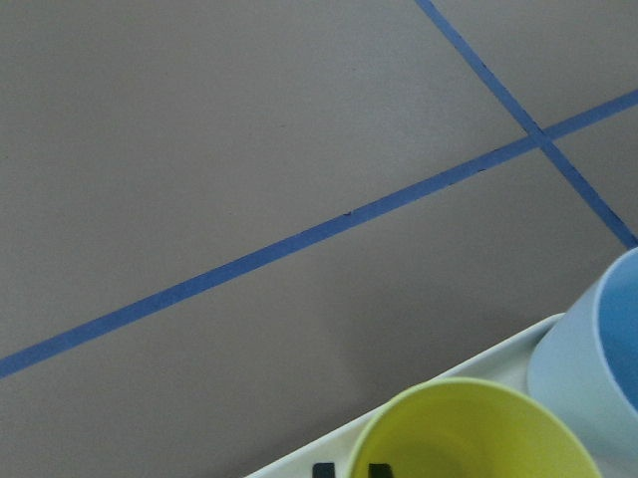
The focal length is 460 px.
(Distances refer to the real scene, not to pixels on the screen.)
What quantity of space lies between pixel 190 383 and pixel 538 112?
0.267 m

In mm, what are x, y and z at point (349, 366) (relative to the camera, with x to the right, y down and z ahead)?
(15, 62, 230)

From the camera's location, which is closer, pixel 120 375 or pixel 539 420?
pixel 539 420

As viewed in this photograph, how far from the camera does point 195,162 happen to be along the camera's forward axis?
284mm

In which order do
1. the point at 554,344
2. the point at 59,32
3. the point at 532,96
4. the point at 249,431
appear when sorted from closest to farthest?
1. the point at 554,344
2. the point at 249,431
3. the point at 532,96
4. the point at 59,32

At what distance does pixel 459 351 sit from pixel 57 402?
0.650 ft

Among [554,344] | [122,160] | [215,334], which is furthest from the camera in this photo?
[122,160]

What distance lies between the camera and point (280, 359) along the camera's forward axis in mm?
231

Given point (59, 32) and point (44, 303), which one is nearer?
point (44, 303)

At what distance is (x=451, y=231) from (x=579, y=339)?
10.7 cm

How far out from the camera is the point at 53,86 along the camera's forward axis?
0.312 meters

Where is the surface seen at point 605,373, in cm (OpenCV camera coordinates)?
(9.3, 4.3, 15.0)

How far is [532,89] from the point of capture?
1.013 feet

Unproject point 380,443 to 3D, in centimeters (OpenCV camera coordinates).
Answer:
(2.7, 9.0, 20.7)

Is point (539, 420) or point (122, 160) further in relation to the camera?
point (122, 160)

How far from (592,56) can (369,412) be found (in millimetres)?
288

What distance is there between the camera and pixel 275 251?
258mm

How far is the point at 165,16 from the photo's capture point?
342 mm

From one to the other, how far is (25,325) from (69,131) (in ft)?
0.415

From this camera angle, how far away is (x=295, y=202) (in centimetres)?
27.1

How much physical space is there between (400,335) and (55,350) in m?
0.175

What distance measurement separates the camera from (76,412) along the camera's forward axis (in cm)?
22.1

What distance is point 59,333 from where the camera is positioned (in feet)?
0.780
